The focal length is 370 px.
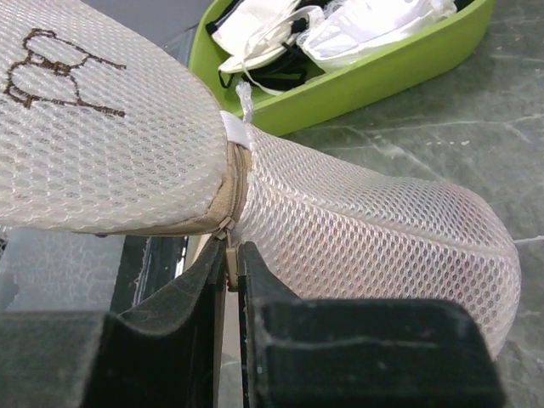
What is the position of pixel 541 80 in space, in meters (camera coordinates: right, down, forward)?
(0.238, -0.110, 0.339)

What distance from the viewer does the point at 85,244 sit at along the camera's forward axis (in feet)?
1.873

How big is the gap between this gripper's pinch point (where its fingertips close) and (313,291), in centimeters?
4.3

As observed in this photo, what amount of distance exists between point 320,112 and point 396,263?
0.276 meters

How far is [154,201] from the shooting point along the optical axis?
0.415 ft

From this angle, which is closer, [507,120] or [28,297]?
[507,120]

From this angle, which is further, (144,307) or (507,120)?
(507,120)

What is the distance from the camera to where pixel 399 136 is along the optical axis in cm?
38.3

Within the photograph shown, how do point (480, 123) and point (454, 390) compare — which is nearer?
point (454, 390)

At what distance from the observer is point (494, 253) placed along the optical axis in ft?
0.561

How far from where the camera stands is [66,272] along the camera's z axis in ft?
1.840

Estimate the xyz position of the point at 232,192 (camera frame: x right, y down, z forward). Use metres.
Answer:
(-0.016, -0.005, 0.150)

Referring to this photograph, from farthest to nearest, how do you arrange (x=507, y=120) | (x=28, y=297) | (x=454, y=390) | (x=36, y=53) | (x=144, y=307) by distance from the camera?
1. (x=28, y=297)
2. (x=507, y=120)
3. (x=36, y=53)
4. (x=144, y=307)
5. (x=454, y=390)

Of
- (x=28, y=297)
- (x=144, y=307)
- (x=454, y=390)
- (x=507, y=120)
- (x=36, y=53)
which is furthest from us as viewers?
(x=28, y=297)

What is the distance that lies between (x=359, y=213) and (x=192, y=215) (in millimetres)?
74

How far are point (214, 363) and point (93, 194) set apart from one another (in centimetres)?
6.5

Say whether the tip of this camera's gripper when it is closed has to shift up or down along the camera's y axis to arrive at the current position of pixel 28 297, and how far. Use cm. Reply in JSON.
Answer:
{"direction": "down", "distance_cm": 13.8}

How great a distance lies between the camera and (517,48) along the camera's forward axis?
0.363m

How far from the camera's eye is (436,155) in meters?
0.355

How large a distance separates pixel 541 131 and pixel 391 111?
13.3 centimetres

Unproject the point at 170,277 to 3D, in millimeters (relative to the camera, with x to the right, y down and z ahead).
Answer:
(-126, 91, 450)

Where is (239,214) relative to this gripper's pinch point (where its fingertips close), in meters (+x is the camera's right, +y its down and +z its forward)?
(0.002, -0.014, 0.000)

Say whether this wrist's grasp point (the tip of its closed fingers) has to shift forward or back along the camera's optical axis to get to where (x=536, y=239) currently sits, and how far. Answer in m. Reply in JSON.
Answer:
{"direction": "forward", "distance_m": 0.138}

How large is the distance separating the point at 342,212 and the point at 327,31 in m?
0.320

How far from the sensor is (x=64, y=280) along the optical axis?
55.5 centimetres

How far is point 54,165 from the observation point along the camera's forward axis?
0.110 metres

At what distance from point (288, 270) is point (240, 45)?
0.429m
